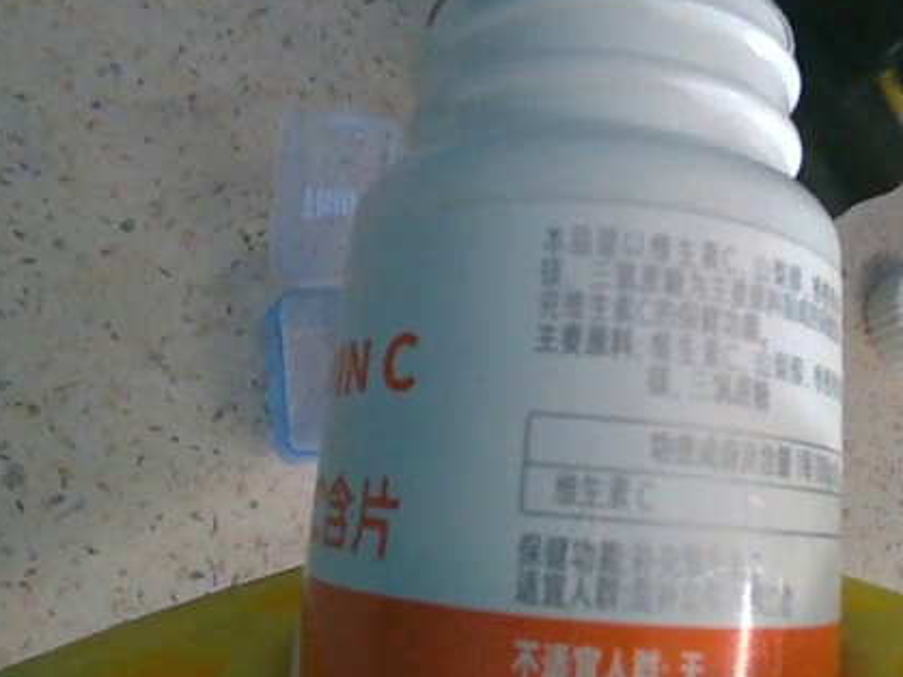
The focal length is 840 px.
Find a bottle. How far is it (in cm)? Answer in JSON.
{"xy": [572, 602], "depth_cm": 5.3}
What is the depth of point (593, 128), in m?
0.062
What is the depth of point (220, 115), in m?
0.224
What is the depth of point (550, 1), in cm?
6.5
